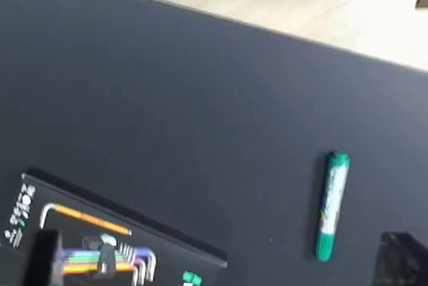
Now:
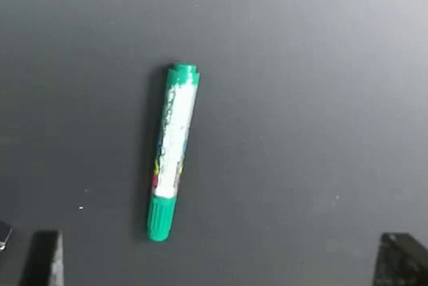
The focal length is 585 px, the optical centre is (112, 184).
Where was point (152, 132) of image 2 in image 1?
[319, 194]
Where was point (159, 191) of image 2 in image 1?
[324, 230]
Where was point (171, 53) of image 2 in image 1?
[331, 146]
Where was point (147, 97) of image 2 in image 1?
[316, 173]
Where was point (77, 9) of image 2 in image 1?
[271, 123]
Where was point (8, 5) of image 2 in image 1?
[229, 122]
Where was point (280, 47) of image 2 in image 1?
[402, 140]
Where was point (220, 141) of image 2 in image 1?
[363, 197]
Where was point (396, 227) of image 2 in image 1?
out of view
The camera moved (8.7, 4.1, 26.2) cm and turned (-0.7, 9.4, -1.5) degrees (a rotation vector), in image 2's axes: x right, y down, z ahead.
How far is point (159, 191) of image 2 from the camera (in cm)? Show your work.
Same point in image 1: (324, 230)
Lens distortion: small
Corrected for the turn = (324, 230) rotated by (0.7, -9.4, 1.5) degrees = (219, 225)
Disparity in x = 219 - 159 = 60 px
Pixels from centre = 219 - 112 = 107 px
Depth = (focal length * move right - pixels from centre * move ahead) / disparity = (585 * 8.7 - 107 * 26.2) / 60 = (5089.5 - 2803.4) / 60 = 2286.1 / 60 = 38.1 cm
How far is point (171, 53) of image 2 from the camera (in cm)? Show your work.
Same point in image 1: (331, 146)
Lens distortion: small
Corrected for the turn = (331, 146) rotated by (0.7, -9.4, 1.5) degrees = (228, 145)
Disparity in y = 145 - 53 = 92 px
Pixels from centre = 145 - 184 = -39 px
Depth = (focal length * move down - pixels from centre * move ahead) / disparity = (585 * 4.1 - (-39) * 26.2) / 92 = (2398.5 - (-1021.8)) / 92 = 3420.3 / 92 = 37.2 cm
